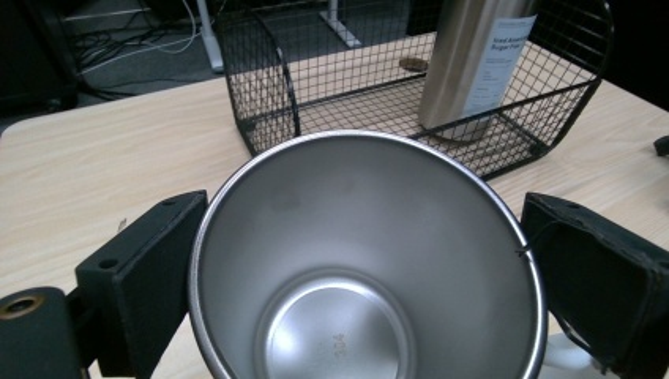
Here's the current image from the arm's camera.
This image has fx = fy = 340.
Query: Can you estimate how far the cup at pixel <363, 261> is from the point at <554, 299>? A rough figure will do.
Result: Looks like 6 centimeters.
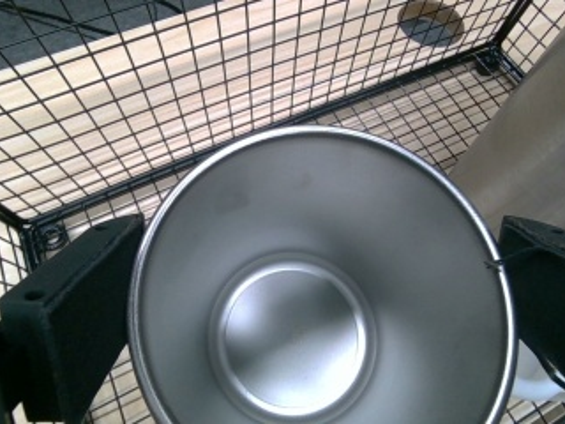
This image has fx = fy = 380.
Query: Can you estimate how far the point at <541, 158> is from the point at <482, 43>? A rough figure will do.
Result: Looks like 17 centimeters.
